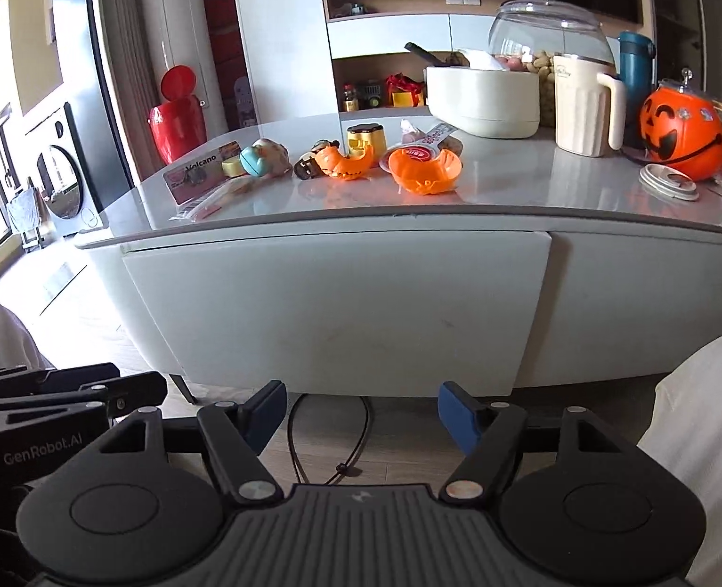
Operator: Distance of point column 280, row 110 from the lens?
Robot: 162 centimeters
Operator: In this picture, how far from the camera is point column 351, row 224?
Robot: 29 centimeters
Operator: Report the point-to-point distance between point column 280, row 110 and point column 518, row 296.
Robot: 171 centimeters
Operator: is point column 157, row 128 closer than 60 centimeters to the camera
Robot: no
